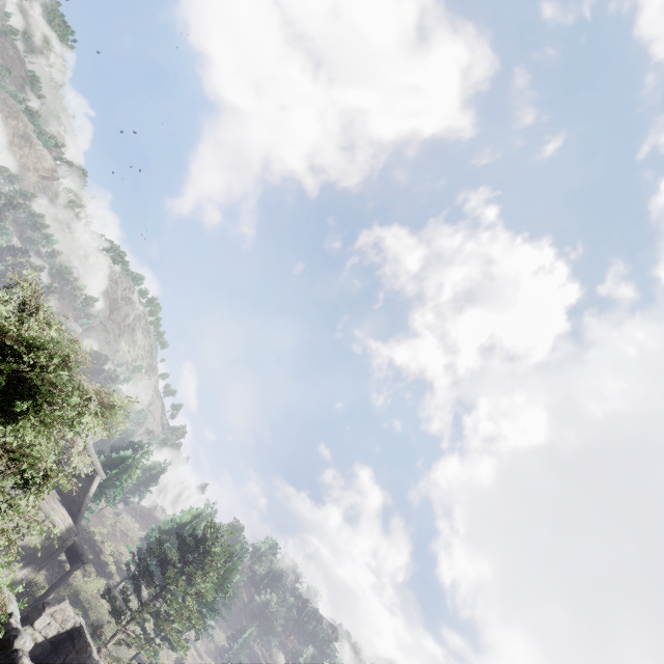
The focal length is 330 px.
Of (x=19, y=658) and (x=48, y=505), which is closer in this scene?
(x=19, y=658)

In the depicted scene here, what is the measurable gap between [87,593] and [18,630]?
32343 mm

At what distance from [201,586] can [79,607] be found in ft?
44.8

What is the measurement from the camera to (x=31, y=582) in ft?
72.2

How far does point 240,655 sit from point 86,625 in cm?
3767

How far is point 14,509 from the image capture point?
6.44 metres

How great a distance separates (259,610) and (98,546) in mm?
49471

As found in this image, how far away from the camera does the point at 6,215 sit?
67438mm

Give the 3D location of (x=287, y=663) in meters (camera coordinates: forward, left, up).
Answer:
(73.38, 9.75, -73.26)

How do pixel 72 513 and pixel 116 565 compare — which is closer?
pixel 72 513

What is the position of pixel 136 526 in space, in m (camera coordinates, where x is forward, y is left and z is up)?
(73.62, 43.37, -43.14)

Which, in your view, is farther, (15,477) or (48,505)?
(48,505)

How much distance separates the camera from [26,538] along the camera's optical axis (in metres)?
19.0

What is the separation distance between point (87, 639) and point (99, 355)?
83499mm

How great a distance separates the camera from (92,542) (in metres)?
40.6

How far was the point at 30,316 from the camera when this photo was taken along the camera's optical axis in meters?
7.18

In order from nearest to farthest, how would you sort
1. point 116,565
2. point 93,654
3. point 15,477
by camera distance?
point 15,477
point 93,654
point 116,565

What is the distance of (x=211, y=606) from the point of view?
2667cm

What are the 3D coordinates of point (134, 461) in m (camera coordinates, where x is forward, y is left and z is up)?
(33.38, 19.87, -12.98)

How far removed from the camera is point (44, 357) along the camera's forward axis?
4.97 meters

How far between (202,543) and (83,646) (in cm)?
1179

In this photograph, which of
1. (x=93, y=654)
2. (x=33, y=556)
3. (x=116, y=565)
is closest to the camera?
(x=93, y=654)

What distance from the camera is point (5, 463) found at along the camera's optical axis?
6039 millimetres
